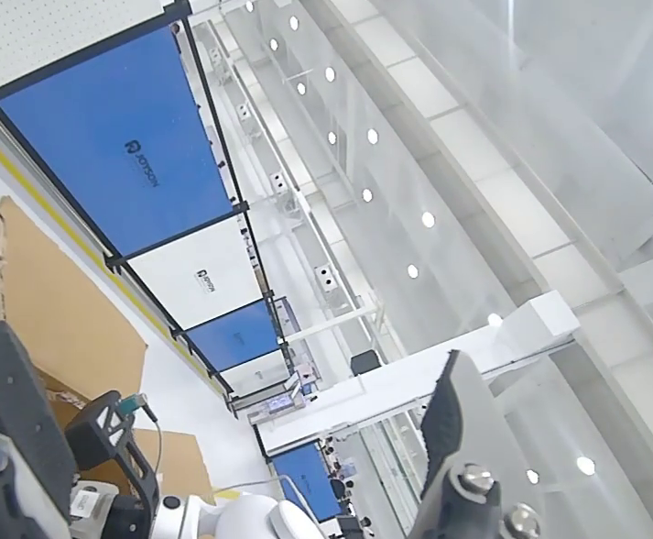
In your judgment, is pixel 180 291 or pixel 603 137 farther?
pixel 603 137

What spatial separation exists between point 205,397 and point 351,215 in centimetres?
515.3

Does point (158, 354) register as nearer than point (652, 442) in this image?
Yes

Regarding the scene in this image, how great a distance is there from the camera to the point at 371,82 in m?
8.29

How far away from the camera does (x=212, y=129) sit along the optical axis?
8.848ft

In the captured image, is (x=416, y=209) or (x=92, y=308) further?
(x=416, y=209)

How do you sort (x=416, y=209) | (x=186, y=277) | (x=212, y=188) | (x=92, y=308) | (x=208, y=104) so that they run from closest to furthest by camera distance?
1. (x=92, y=308)
2. (x=208, y=104)
3. (x=212, y=188)
4. (x=186, y=277)
5. (x=416, y=209)

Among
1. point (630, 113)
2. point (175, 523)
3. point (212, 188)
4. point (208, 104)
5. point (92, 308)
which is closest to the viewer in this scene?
point (175, 523)

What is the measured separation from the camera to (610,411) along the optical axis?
22.073 feet

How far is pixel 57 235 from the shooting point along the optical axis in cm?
236.7

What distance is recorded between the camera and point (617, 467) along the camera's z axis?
6919mm

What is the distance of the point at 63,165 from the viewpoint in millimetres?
2383

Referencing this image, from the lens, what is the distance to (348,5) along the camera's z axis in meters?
8.32

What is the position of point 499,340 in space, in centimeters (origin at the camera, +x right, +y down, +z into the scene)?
(242.0, 103.0, 668.6)

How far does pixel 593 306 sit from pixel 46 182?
6.92 metres

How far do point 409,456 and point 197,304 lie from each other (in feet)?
17.02

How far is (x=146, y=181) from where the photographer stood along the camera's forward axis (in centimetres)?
273.8

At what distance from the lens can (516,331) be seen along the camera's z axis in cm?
670.6

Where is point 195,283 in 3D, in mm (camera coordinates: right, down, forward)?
(-1130, 111, 3750)

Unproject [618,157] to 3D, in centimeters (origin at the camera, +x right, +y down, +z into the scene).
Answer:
(362.1, -137.9, 633.6)

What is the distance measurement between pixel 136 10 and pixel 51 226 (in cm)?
121.7

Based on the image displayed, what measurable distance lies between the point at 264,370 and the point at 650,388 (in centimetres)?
512.2

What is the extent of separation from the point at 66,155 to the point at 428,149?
6.52m
